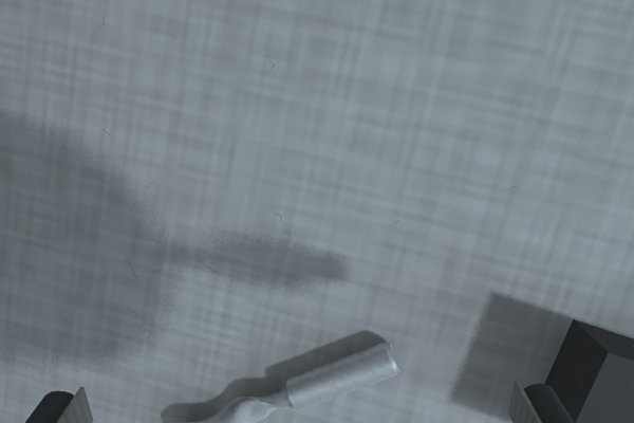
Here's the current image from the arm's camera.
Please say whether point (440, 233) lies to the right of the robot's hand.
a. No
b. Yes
b. Yes

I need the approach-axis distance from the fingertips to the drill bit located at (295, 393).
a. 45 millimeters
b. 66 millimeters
a. 45 millimeters

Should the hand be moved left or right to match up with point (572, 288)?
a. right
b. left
a. right

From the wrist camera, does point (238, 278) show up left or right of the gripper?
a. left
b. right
a. left

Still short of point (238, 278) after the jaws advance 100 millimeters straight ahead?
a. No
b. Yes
a. No

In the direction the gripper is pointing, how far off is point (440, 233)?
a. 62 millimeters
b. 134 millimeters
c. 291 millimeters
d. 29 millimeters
a. 62 millimeters

